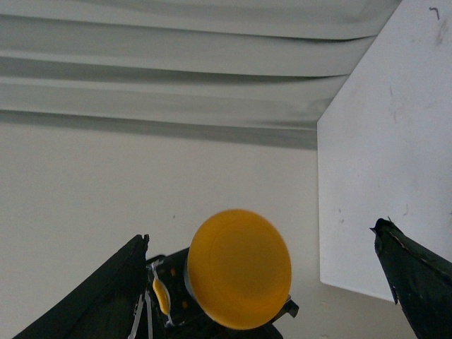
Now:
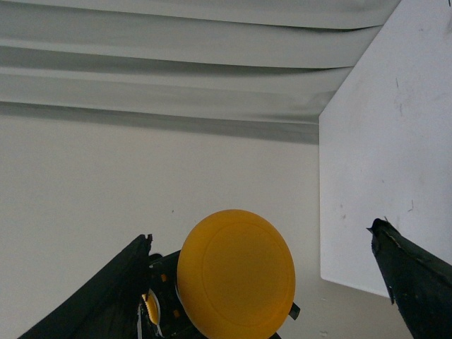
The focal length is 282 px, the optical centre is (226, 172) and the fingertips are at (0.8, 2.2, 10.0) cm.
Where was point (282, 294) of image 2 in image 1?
[279, 283]
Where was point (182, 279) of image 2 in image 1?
[192, 269]
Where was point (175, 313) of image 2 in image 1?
[183, 304]
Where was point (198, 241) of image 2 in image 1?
[205, 236]
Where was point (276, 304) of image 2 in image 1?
[275, 291]
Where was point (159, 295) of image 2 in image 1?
[169, 287]
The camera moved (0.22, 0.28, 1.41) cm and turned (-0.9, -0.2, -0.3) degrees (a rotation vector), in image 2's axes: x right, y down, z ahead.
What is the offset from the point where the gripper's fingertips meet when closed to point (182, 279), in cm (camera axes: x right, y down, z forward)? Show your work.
Same point in image 1: (192, 269)
Lens distortion: small, but there's too little parallax to triangulate reliably
Estimated depth ≈ 8.2 cm
Right of the camera = (x - centre x) * depth / focal length = (182 - 226) * 8.2 / 282 = -1.3 cm
Down from the camera = (y - centre y) * depth / focal length = (279 - 172) * 8.2 / 282 = 3.1 cm
Offset = (right, down, depth) - fingertips = (-1.3, 3.1, 8.2) - (0.8, 2.2, 10.0) = (-2.1, 0.9, -1.8) cm
Between the fingers? maybe
